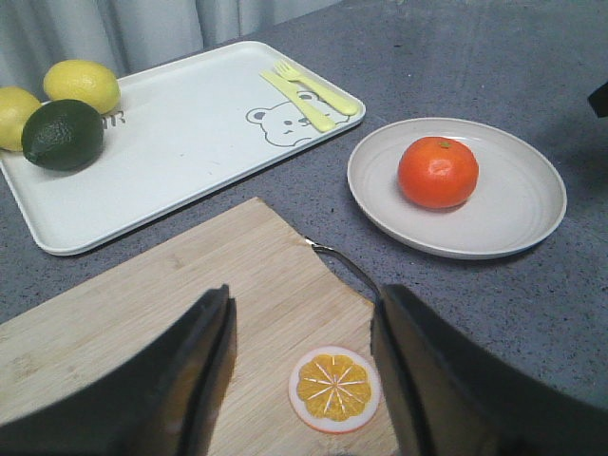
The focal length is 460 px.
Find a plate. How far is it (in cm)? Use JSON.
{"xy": [516, 206], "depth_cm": 44.7}
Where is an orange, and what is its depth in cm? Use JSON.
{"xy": [438, 173], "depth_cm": 41.0}
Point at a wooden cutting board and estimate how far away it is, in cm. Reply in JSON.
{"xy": [296, 308], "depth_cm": 34.8}
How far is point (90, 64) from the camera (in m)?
0.535
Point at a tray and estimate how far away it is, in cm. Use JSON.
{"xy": [197, 123], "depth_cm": 55.4}
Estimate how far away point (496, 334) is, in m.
0.349
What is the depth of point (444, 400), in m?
0.077
